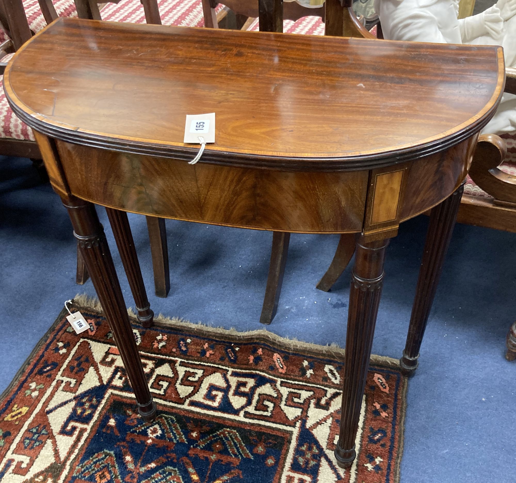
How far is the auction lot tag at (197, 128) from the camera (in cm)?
71.9
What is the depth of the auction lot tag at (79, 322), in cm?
149.8
